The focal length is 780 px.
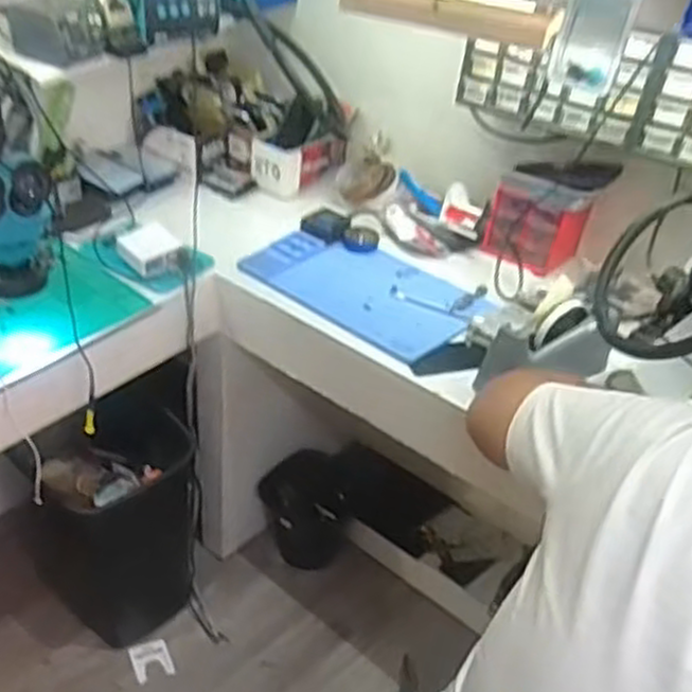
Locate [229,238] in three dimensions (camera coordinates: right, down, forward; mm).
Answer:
(-243, -205, 1597)

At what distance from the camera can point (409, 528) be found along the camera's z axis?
1930mm

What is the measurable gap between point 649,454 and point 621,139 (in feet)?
2.11

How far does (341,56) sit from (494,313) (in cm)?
66.9

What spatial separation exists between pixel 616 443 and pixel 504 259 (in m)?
0.66

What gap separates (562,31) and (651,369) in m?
0.50

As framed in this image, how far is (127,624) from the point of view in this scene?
162.4cm

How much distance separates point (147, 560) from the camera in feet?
5.38

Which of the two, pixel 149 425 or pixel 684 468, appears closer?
pixel 684 468

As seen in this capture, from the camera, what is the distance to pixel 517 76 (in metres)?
1.35

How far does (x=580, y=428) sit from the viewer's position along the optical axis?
0.88 m

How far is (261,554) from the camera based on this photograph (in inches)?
73.38

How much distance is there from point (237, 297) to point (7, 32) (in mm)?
592

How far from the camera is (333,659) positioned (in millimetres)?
1642

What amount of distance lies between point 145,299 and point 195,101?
53.5 cm

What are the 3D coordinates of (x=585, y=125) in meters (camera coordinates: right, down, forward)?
(0.326, -0.303, 1.308)

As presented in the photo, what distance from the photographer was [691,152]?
1243 mm

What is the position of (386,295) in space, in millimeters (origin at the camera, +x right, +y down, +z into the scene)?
(53, -74, 1365)

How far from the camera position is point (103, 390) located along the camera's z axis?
3.999ft

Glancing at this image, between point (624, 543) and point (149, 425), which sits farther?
point (149, 425)
